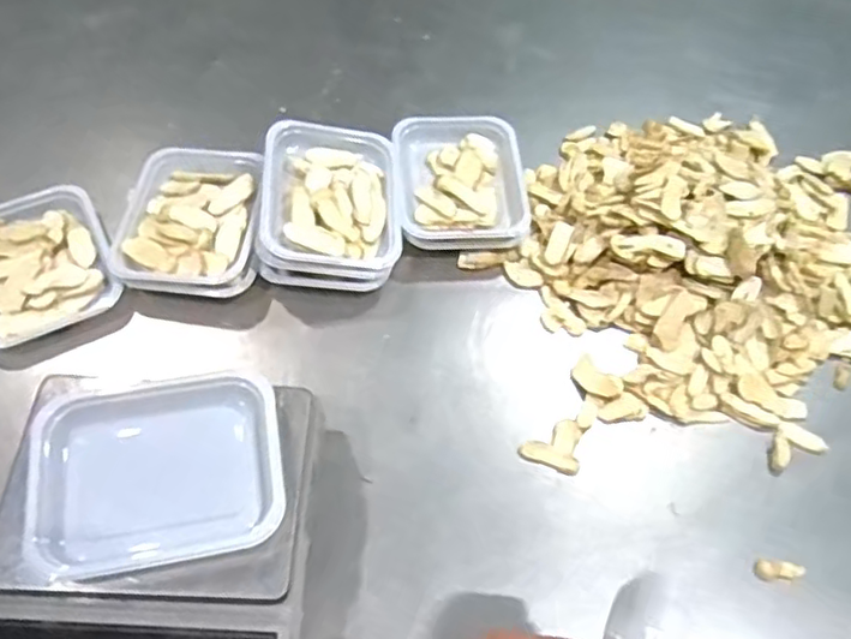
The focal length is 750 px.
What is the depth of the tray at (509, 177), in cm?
70.7
